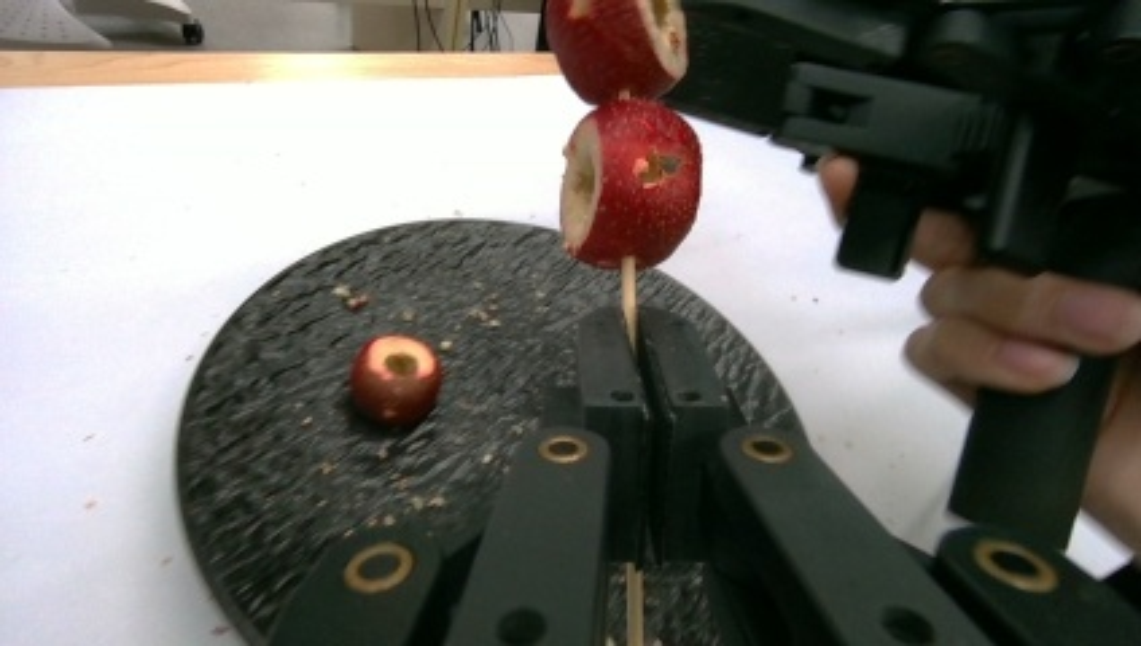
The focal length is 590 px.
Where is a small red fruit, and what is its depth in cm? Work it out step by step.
Pixel: (631, 178)
Opposite edges: (631, 100), (631, 254)
Span in pixels = 254 − 100 = 154 px
True span ≈ 2.3 cm
Distance = focal length × true span ÷ span in pixels = 590 × 2.3 ÷ 154 = 8.8 cm
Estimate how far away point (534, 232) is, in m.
0.28
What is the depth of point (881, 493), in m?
0.24
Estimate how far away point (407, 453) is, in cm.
18.7
